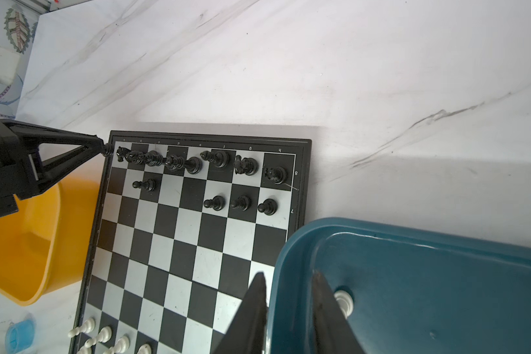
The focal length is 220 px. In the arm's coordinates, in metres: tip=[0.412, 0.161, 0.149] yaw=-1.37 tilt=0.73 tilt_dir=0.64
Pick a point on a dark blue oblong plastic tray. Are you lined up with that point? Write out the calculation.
Dark blue oblong plastic tray: at (456, 299)
Where the gripper would land if it went straight down: (331, 238)
Gap right in the image: about 0.099 m
Gap up in the image: about -0.041 m
Image right, in the arm's axes = (cos(yaw), sin(yaw)) = (cos(-1.37), sin(-1.37)) = (0.199, -0.980)
Image up, in the arm's axes = (-sin(yaw), cos(yaw)) = (0.980, 0.199)
Move = gap right * image right + gap up * image up = 0.099 * (0.199, -0.980) + (-0.041) * (0.980, 0.199) = (-0.020, -0.105) m
Target = tip + move = (0.412, 0.161) + (-0.020, -0.105) = (0.392, 0.056) m
Distance to move = sqrt((-0.020)^2 + (-0.105)^2) = 0.107 m
Lined up (within 0.02 m)? 0.107 >= 0.02, so no
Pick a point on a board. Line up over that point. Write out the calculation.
Board: at (176, 256)
Where the gripper would land if it went straight down: (331, 238)
Gap right in the image: about -0.181 m
Gap up in the image: about -0.025 m
Image right, in the arm's axes = (cos(yaw), sin(yaw)) = (cos(-1.37), sin(-1.37)) = (0.199, -0.980)
Image up, in the arm's axes = (-sin(yaw), cos(yaw)) = (0.980, 0.199)
Move = gap right * image right + gap up * image up = -0.181 * (0.199, -0.980) + (-0.025) * (0.980, 0.199) = (-0.061, 0.172) m
Target = tip + move = (0.412, 0.161) + (-0.061, 0.172) = (0.351, 0.333) m
Distance to move = sqrt((-0.061)^2 + 0.172^2) = 0.182 m
Lined up before moving (within 0.02 m)? 0.182 >= 0.02, so no
